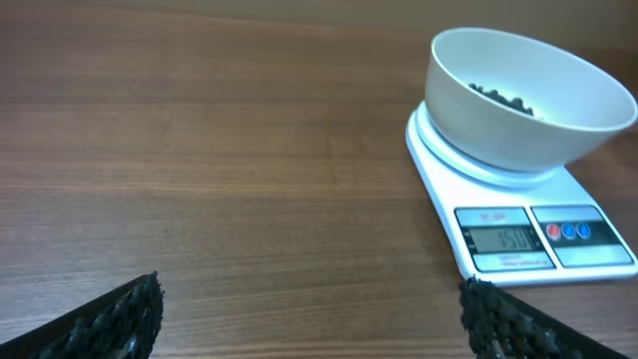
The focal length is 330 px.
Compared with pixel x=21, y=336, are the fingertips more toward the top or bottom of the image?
Top.
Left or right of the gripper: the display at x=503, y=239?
Right.
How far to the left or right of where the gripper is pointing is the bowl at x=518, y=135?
5.7 in right.
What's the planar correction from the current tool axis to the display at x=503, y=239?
5.7 in right, 3.2 in down.
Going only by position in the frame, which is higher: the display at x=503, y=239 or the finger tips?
The display at x=503, y=239.
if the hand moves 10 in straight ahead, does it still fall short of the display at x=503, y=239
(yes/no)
No.
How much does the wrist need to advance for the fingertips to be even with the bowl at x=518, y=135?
6.0 in.
